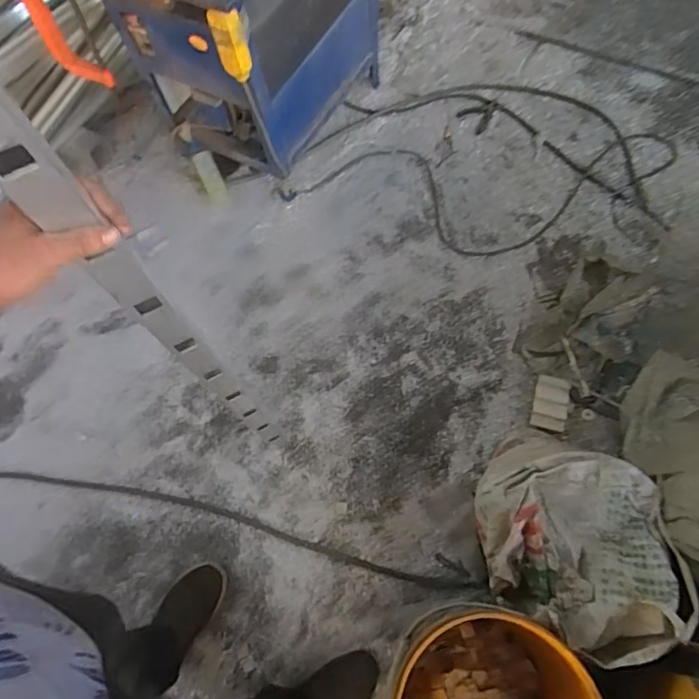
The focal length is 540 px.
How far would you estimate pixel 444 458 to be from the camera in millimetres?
1230

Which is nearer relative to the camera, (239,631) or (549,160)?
(239,631)

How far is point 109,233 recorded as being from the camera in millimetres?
448

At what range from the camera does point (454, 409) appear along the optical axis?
4.165 feet

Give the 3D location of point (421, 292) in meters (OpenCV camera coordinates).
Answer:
(0.184, -0.146, 1.385)

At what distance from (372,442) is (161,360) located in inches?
22.16

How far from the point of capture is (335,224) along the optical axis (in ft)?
4.857

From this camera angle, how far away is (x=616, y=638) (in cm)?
81.0

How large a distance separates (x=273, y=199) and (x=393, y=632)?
43.59 inches

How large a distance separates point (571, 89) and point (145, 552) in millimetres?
1660

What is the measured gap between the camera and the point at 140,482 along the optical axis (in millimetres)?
1249

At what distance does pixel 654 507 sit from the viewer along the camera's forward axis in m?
0.971

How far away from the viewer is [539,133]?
1522mm

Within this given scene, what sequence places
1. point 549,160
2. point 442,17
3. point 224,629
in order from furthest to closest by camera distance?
point 442,17 → point 549,160 → point 224,629

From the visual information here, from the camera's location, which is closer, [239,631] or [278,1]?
[239,631]

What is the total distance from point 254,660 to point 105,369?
0.761 metres

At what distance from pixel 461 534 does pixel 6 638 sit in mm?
990

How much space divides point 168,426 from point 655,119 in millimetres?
1537

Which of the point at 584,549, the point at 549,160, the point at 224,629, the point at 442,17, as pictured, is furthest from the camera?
the point at 442,17

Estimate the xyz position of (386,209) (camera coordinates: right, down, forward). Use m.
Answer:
(0.100, -0.381, 1.484)

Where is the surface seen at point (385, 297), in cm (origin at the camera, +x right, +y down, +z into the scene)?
(9.2, -13.1, 138.7)

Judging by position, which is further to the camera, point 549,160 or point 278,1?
point 549,160

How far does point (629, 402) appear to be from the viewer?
1.145 m
